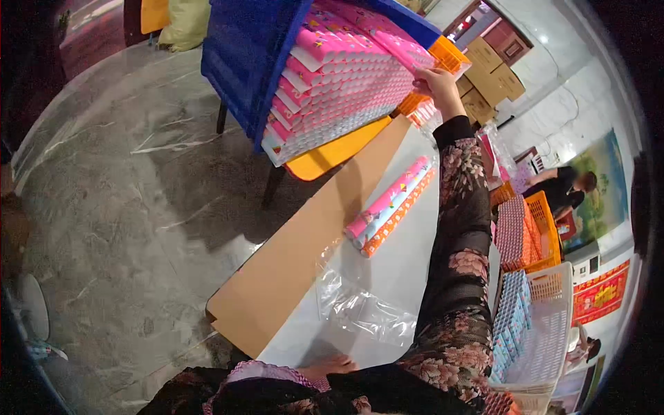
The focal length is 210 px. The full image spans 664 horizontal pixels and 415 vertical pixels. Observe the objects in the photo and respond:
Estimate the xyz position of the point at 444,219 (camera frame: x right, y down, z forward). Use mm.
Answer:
(176, 20, 272)

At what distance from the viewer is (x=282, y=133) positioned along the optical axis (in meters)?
0.425

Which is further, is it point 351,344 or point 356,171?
point 356,171

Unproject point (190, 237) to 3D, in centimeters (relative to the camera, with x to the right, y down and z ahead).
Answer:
(-53.0, 12.5, 73.4)

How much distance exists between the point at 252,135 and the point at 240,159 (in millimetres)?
530

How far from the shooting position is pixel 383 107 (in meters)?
0.684

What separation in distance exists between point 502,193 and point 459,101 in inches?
80.87

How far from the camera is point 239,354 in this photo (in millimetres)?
334

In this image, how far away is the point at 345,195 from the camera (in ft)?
1.677

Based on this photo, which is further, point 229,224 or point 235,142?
point 235,142

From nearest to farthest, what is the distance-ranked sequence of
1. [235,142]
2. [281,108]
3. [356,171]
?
[281,108]
[356,171]
[235,142]

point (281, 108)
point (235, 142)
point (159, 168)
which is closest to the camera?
point (281, 108)

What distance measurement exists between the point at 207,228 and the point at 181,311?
36.4cm

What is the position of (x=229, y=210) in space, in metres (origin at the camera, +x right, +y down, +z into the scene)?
(-0.393, 0.020, 0.845)

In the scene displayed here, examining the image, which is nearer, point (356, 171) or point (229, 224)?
point (356, 171)

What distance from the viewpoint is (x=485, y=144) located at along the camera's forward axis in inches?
59.29

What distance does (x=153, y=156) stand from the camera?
791 millimetres

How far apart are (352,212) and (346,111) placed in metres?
0.266

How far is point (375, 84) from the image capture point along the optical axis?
482 mm

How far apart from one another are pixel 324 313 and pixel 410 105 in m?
0.883

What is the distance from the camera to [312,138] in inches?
20.84

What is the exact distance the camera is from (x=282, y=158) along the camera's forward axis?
50.5 centimetres

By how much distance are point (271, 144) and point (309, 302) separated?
14.13 inches
